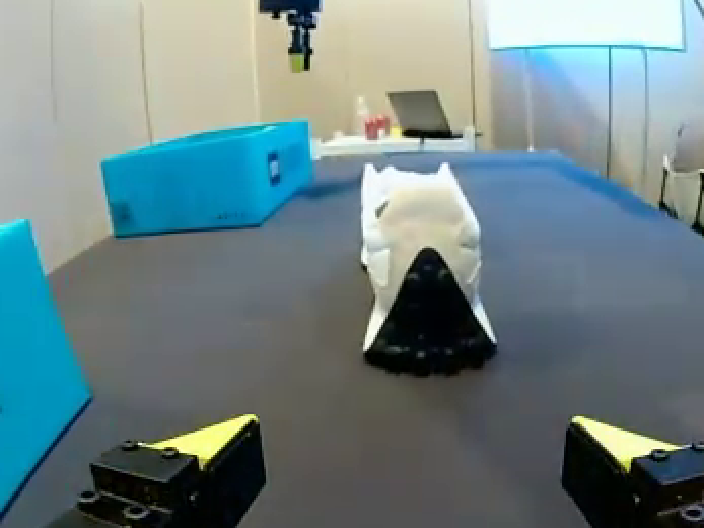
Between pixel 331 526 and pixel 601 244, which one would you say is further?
pixel 601 244

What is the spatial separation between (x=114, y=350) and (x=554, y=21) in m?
2.152

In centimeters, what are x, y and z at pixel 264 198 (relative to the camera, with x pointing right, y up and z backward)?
(-14.2, 10.5, -67.7)

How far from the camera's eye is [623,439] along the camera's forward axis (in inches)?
3.20

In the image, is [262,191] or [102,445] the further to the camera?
[262,191]

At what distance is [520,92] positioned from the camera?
2.183m

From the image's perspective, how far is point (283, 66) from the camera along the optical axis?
2.718 metres

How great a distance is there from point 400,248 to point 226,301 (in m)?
0.222

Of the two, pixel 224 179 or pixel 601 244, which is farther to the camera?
pixel 224 179

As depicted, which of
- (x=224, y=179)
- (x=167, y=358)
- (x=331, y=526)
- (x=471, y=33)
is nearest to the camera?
(x=331, y=526)

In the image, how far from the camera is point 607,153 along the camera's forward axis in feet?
6.777

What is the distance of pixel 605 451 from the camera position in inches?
3.10

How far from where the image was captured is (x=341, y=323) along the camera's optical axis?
0.356 meters

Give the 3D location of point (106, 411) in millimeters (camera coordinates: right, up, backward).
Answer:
(-184, -105, -265)

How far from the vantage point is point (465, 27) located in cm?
216.7

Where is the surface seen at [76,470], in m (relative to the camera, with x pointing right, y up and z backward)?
(-0.181, -0.127, -0.208)

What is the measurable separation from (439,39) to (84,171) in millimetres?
2156

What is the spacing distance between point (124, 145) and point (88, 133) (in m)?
0.349

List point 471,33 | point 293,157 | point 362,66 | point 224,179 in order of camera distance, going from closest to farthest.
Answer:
point 224,179, point 293,157, point 471,33, point 362,66

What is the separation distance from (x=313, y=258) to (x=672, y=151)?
2.381m

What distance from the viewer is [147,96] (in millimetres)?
2417

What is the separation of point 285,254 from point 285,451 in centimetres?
32.6

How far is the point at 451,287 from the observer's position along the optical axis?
10.16 inches
